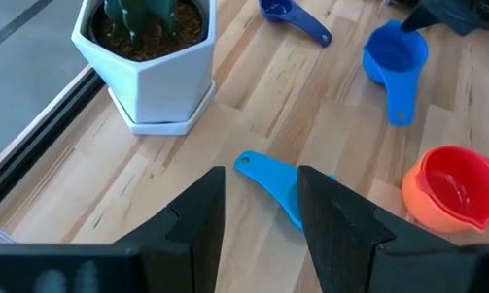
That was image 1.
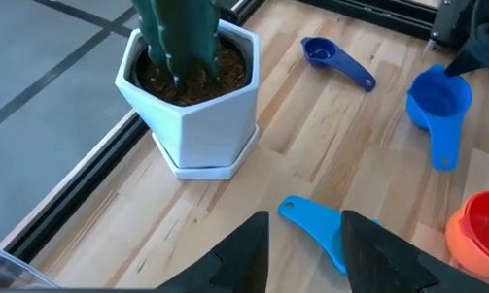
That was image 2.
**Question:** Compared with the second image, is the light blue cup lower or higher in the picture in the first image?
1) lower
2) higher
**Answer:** 2

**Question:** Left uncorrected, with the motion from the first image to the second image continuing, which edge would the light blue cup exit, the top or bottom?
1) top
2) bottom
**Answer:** 2

